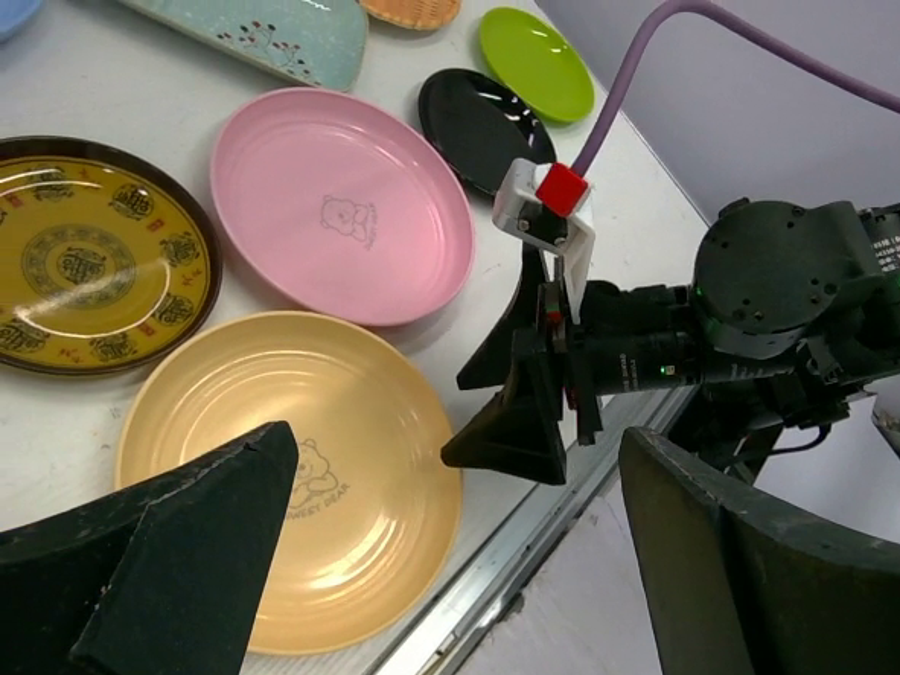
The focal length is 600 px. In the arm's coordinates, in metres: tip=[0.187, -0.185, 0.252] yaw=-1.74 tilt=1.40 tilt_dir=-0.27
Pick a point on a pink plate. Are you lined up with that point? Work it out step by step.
Pink plate: pixel (340, 204)
Going straight down, the gripper lands at: (247, 573)
Offset right in the picture ≈ 0.018 m
Offset up in the picture ≈ 0.270 m
Picture right, in the arm's axes = (cos(yaw), sin(yaw)) = (cos(-1.74), sin(-1.74)) = (-0.168, -0.986)
Picture up, in the arm's axes = (-sin(yaw), cos(yaw)) = (0.986, -0.168)
Move = offset right · picture right + offset up · picture up = 0.018 · (-0.168, -0.986) + 0.270 · (0.986, -0.168) = (0.263, -0.063) m
Goal = tip + move = (0.187, -0.185) + (0.263, -0.063) = (0.450, -0.248) m
Length of the move = √(0.263² + (-0.063)²) = 0.270 m
Lined up (within 0.02 m)? 0.270 ≥ 0.02, so no
